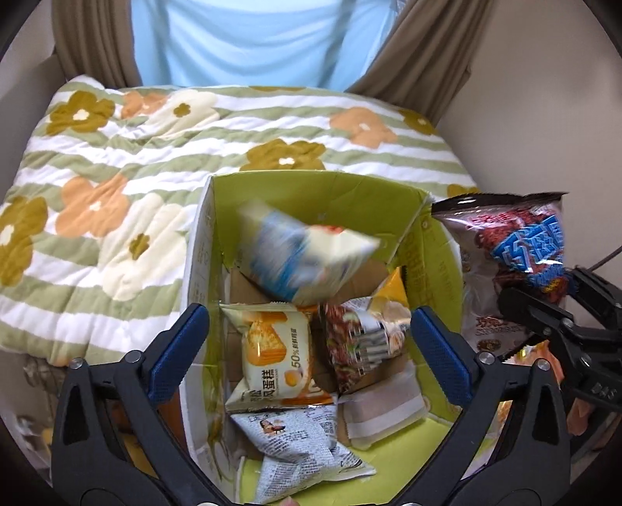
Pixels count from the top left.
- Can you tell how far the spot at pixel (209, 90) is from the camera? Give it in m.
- 0.794 m.
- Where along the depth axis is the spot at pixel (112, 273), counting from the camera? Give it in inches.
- 16.2 in.
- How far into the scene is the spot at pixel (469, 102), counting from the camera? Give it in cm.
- 97.3 cm.
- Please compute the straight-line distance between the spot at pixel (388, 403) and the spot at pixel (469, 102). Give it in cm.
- 147.2 cm.
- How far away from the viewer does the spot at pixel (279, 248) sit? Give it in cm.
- 22.8 cm.
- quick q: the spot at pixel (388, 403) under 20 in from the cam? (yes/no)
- Yes.
